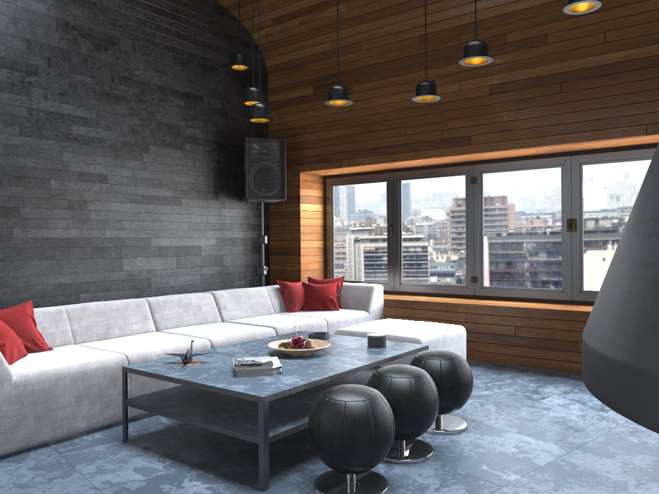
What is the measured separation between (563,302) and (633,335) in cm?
479

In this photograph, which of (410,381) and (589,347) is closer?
(589,347)

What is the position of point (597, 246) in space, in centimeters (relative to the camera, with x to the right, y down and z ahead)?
(244, 0, 519)

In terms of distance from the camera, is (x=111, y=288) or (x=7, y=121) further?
(x=111, y=288)

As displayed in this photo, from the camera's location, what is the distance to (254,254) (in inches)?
268

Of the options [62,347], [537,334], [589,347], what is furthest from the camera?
[537,334]

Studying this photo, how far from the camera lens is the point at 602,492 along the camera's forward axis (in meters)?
2.56

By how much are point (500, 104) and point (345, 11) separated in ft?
6.50

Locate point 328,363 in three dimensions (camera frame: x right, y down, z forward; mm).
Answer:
(-6, 681, 3312)

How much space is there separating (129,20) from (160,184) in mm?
1594

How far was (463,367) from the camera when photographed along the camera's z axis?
3.38m

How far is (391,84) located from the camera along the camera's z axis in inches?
234

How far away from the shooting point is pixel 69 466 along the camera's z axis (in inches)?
114

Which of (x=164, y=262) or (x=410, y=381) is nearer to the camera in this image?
(x=410, y=381)

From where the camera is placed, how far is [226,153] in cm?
647

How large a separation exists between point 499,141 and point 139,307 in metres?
3.47

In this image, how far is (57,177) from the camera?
4925 mm

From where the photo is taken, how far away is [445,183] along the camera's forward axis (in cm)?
610

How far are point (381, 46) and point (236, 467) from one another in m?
4.60

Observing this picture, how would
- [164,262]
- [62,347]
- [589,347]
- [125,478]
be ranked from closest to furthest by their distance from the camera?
[589,347] < [125,478] < [62,347] < [164,262]

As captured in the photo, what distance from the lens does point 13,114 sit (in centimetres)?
464

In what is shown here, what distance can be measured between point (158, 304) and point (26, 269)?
1152 mm

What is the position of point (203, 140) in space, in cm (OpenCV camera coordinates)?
(-137, -114, 620)
